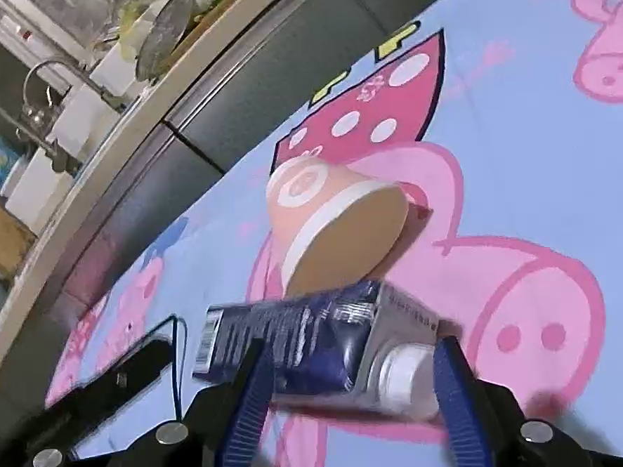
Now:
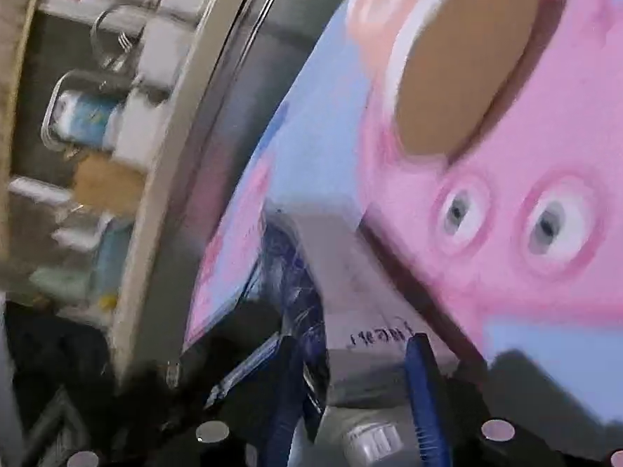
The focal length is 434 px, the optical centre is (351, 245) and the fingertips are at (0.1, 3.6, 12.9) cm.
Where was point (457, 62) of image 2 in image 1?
[344, 247]
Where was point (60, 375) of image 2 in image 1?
out of view
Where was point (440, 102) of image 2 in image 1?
[325, 271]
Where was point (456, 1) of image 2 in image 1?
[360, 209]
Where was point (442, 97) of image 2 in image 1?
[327, 268]
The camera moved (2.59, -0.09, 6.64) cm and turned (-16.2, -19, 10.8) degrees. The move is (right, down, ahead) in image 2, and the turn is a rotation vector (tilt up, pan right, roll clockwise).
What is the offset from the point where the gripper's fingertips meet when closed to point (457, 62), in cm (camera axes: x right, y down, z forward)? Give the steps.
Match in image 1: (344, 247)
Lens distortion: too large to triangulate
Estimated depth ≈ 13.3 cm
Right of the camera ≈ 3.6 cm
Down from the camera ≈ -6.2 cm
From the fingertips = (right, down, depth) - fingertips = (3.6, -6.2, 13.3) - (0.1, 3.6, 12.9) = (3.5, -9.8, 0.4) cm
Between the fingers? no
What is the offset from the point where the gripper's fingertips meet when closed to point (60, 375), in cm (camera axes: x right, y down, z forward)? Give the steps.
Match in image 1: out of view, so can't triangulate
Estimated depth ≈ 17.3 cm
Right of the camera ≈ -14.4 cm
Down from the camera ≈ 6.4 cm
From the fingertips = (right, down, depth) - fingertips = (-14.4, 6.4, 17.3) - (0.1, 3.6, 12.9) = (-14.5, 2.8, 4.4) cm
Between the fingers? no
